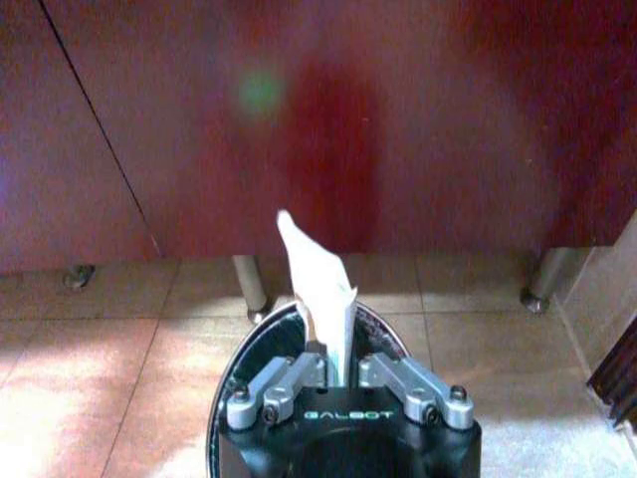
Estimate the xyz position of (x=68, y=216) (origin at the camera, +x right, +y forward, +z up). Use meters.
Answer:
(-0.433, 0.551, 0.037)

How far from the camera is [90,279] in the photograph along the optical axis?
2.841ft

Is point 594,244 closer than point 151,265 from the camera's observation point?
Yes

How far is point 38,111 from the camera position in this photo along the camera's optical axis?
0.449 metres

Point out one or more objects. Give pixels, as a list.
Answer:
- flat white packet (321, 289)

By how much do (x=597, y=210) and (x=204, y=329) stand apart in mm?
765

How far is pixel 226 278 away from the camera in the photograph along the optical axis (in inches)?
32.30

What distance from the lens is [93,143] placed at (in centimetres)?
47.2

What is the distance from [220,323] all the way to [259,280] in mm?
139

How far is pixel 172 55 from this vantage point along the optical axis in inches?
15.69

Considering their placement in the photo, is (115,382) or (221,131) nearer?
(221,131)

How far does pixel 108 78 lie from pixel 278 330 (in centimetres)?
32.9

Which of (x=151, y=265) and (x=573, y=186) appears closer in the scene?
(x=573, y=186)

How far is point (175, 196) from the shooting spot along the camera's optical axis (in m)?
0.517

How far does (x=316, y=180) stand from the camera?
1.605 feet

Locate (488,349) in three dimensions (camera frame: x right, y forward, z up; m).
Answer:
(0.340, 0.653, -0.158)

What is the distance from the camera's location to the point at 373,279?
765 mm

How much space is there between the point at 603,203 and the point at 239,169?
0.550m
